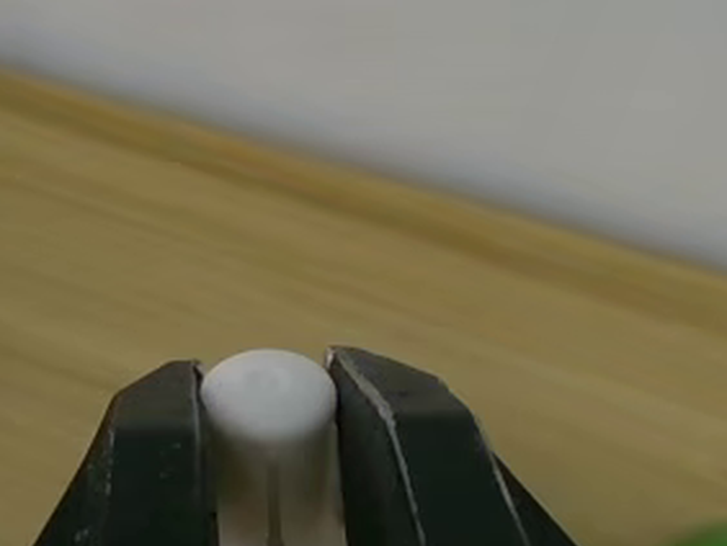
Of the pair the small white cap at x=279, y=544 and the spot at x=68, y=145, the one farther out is the spot at x=68, y=145.
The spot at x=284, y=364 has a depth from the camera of 3.8 inches.
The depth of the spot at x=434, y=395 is 3.4 inches.
